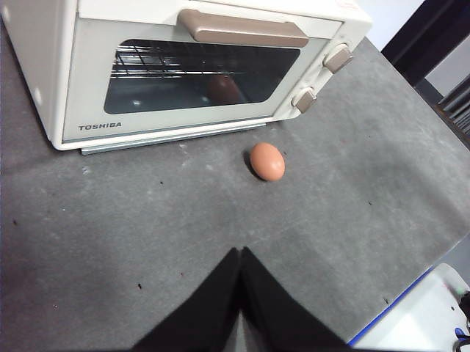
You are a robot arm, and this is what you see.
the egg at pixel <266, 160> width (real) (meters): 0.057
